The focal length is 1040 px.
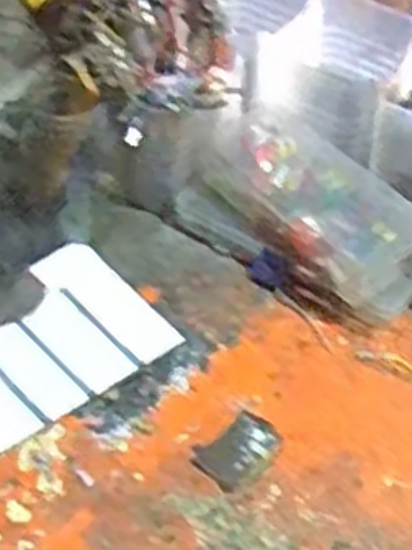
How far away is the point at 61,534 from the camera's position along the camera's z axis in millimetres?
567

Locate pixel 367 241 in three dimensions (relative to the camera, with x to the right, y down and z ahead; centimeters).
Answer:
(10.3, -2.1, 66.3)

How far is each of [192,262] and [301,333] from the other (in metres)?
0.10

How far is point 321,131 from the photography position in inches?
28.31

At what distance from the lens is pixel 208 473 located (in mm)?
592

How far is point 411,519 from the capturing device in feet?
1.87

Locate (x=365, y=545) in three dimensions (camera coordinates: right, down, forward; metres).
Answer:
(0.086, 0.145, 0.562)

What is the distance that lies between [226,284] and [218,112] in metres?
0.12

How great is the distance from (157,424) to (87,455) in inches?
1.71

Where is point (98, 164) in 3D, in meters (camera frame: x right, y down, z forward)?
(-0.069, -0.072, 0.686)

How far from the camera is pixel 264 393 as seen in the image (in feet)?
2.05

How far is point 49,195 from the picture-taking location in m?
0.70

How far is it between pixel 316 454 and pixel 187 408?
0.08 metres

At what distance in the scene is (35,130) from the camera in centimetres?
70.3

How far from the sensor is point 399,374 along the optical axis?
643mm

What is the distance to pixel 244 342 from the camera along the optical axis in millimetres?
651
